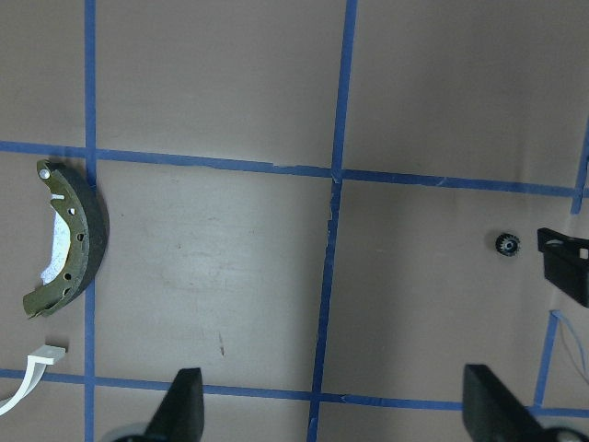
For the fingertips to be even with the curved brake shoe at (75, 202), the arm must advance 236 mm.
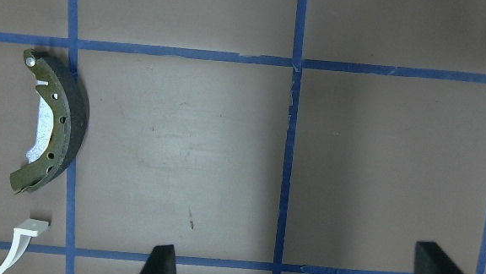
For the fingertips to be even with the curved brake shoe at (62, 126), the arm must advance 251 mm.
